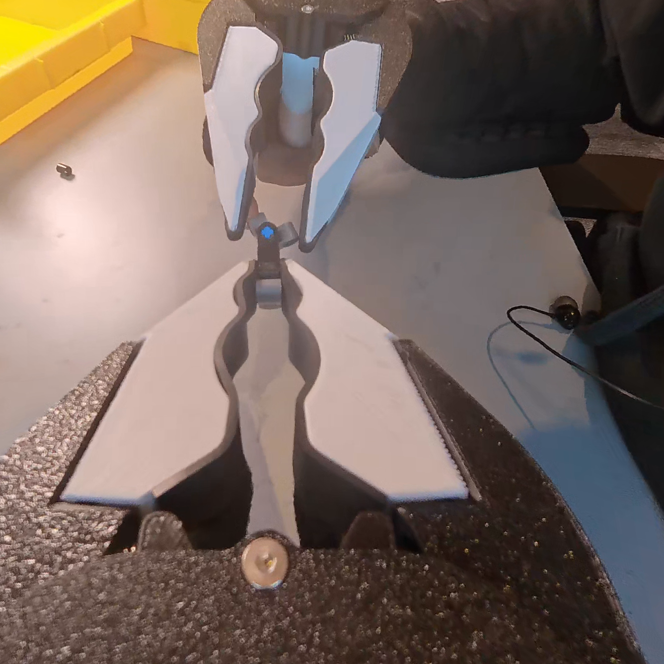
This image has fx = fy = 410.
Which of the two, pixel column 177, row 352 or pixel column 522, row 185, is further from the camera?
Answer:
pixel column 522, row 185
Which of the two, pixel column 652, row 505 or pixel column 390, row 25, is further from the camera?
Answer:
pixel column 652, row 505
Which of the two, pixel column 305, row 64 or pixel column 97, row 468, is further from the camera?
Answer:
pixel column 305, row 64
